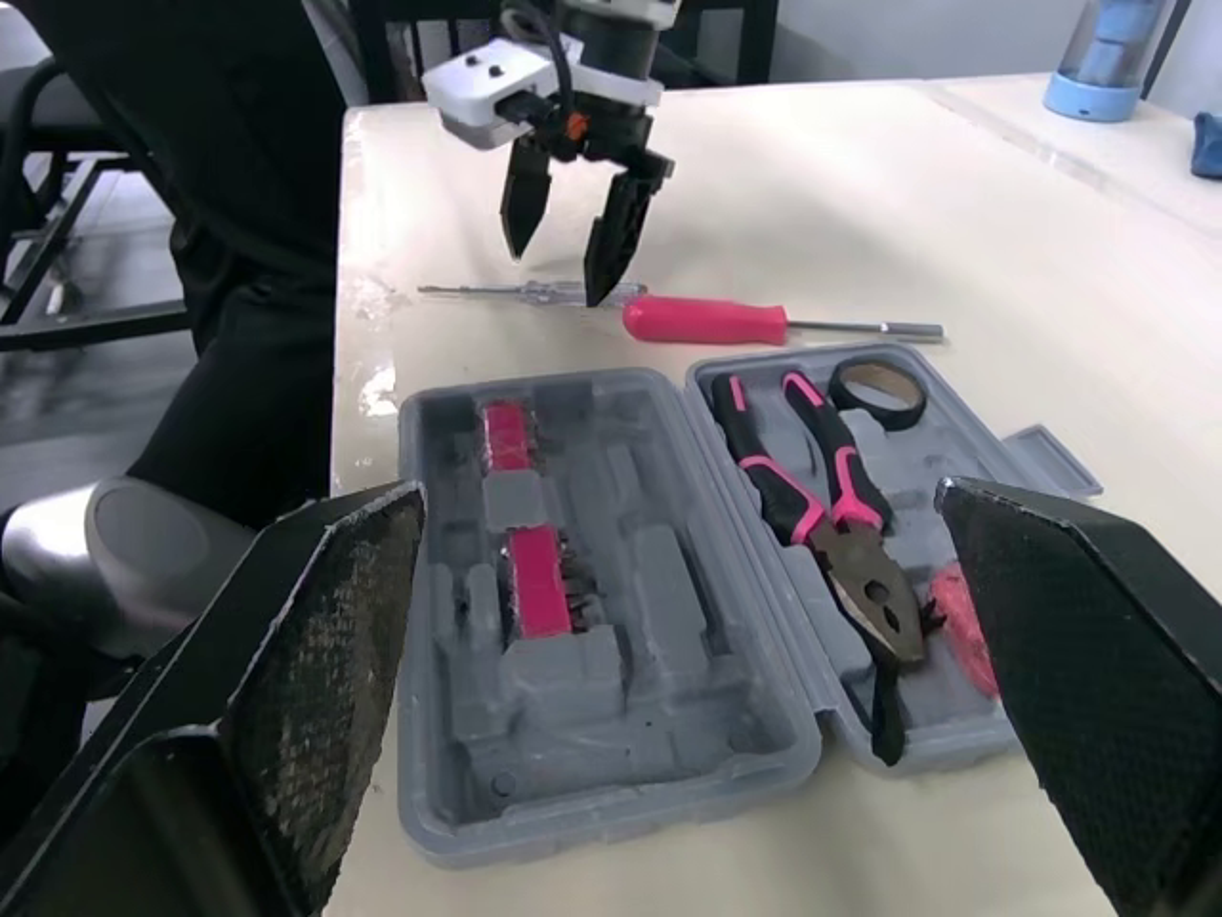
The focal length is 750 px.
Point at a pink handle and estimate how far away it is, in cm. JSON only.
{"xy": [676, 319], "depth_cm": 37.8}
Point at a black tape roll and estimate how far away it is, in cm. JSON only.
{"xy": [871, 373], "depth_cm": 34.4}
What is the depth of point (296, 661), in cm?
6.3
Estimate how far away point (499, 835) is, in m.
0.192
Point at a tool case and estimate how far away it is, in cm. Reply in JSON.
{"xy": [680, 711], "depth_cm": 22.6}
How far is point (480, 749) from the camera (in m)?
0.215
